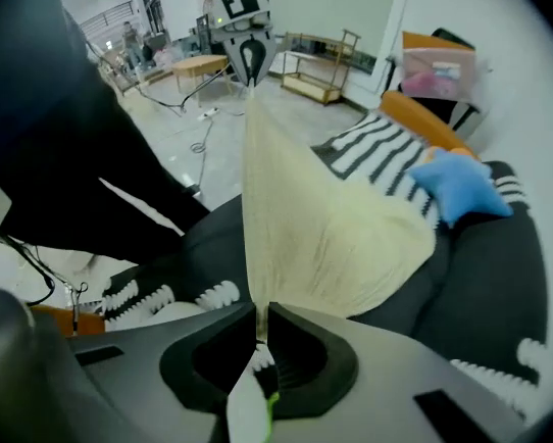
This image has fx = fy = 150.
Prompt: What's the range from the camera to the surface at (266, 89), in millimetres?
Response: 1464 millimetres

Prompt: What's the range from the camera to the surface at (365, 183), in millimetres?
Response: 405 millimetres

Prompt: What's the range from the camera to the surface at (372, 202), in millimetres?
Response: 360 millimetres

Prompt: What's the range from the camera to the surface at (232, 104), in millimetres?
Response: 1255 millimetres

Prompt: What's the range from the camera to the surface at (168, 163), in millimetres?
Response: 896 millimetres

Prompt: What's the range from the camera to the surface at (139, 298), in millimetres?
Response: 240 millimetres

